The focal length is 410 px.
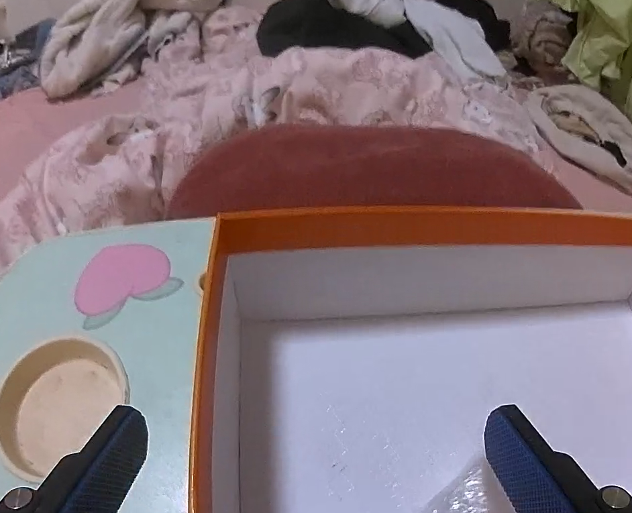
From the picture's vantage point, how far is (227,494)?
0.393 feet

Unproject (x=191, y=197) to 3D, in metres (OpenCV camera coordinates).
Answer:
(-0.083, -0.041, 0.268)

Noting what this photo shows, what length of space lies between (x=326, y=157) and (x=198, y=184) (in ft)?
0.301

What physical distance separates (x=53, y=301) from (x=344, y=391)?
6.51 inches

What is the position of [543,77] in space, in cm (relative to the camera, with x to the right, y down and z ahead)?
(62.7, -51.1, 94.7)

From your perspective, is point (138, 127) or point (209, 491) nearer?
point (209, 491)

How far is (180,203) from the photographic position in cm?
26.4

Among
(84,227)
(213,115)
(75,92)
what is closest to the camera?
(84,227)

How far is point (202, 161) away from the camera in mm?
292

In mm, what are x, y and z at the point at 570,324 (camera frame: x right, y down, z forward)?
(136, 34, 188)

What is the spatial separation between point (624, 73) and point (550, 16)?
300 mm

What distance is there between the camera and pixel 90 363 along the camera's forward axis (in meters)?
0.175

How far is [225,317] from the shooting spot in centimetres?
15.4

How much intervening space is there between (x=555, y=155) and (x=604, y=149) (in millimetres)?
121

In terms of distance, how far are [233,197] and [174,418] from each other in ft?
0.499

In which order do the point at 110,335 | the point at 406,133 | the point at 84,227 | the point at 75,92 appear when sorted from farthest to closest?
the point at 75,92, the point at 84,227, the point at 406,133, the point at 110,335

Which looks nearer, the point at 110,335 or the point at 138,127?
the point at 110,335

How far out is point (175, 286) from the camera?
0.207 metres

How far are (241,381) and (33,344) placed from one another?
11.6 centimetres

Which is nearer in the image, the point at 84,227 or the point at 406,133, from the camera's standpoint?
the point at 406,133

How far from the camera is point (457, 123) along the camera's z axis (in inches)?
18.68

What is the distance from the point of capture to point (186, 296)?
202 millimetres

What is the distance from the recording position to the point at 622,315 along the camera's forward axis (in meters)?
0.192
